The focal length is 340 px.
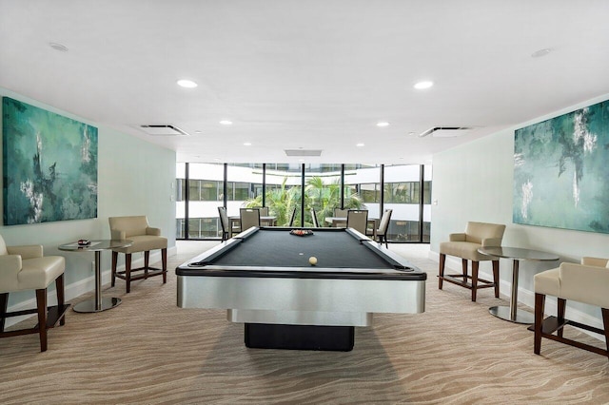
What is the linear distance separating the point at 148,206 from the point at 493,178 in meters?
5.87

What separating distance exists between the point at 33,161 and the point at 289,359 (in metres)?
3.38

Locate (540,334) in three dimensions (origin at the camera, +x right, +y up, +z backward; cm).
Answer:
(202, -113, -287)

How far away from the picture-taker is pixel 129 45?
2248 mm

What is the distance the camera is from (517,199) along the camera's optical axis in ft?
14.6

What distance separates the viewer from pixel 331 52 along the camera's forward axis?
91.8 inches

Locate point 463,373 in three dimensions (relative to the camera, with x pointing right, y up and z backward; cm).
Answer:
(121, -130, -255)

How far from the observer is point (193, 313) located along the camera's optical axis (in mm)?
3762

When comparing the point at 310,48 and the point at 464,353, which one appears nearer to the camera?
the point at 310,48

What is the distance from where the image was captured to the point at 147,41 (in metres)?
2.19

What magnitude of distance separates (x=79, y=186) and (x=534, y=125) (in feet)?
19.0

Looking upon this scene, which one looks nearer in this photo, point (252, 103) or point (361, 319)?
point (361, 319)

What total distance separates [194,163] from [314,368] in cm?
820

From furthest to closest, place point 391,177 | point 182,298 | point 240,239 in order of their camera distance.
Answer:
point 391,177 → point 240,239 → point 182,298

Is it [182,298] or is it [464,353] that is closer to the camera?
[182,298]

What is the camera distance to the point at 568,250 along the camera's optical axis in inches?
144

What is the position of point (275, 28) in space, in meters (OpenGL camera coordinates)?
(-0.17, 1.04, -2.02)

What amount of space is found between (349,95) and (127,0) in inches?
81.3

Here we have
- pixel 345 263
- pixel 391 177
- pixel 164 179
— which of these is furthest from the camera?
pixel 391 177

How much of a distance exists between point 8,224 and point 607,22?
4.96 metres

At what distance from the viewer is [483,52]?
2287mm

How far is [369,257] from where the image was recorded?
8.97 ft

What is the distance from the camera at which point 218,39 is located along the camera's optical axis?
2164 mm
